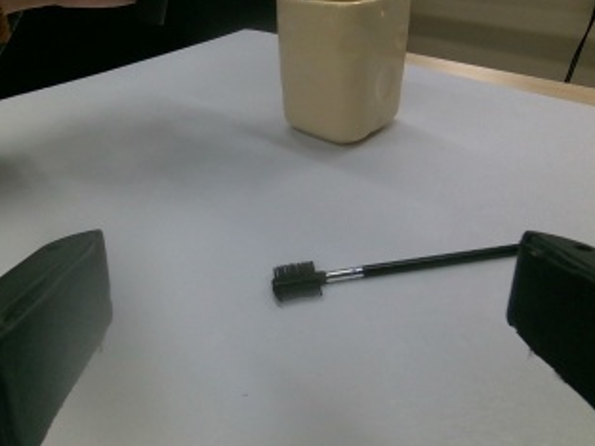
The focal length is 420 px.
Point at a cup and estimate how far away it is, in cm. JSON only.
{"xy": [342, 60], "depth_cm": 29.7}
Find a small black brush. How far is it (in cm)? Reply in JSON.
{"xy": [382, 271], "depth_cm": 22.8}
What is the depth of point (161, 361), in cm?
19.6
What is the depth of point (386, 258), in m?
0.237
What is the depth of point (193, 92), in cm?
47.7
